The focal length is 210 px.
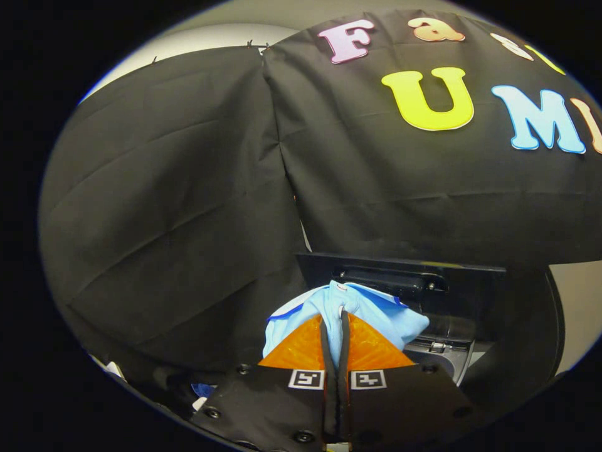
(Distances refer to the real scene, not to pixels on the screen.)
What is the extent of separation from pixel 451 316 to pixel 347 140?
27.89 inches

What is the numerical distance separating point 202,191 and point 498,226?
108.1 centimetres

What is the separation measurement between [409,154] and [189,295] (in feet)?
3.17

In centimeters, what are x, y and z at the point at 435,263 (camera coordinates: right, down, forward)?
(17.0, 5.5, 21.8)

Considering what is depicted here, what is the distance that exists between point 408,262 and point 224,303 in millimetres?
688

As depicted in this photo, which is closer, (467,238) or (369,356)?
(369,356)

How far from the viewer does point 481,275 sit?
0.17 m

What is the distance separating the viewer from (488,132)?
399mm

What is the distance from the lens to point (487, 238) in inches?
20.96

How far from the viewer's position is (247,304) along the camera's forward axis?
0.75 metres

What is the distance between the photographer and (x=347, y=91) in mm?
613

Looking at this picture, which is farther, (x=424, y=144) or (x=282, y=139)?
(x=282, y=139)

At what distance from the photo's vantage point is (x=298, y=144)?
755 mm

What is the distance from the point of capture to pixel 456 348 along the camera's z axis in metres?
0.23

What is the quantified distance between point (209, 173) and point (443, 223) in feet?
2.89

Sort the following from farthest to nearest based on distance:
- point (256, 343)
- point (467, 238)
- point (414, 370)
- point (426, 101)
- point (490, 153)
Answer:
1. point (256, 343)
2. point (467, 238)
3. point (426, 101)
4. point (490, 153)
5. point (414, 370)

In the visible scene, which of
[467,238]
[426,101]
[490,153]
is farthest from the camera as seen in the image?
[467,238]

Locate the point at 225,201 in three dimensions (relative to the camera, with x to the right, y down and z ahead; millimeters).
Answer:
(-274, -99, 700)

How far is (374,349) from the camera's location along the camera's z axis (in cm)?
8.0

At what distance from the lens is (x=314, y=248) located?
0.90 m

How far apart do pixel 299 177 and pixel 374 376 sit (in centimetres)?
79.2

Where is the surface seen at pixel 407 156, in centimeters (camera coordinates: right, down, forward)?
(36.4, -29.0, 61.7)

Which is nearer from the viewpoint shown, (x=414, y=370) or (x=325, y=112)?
(x=414, y=370)
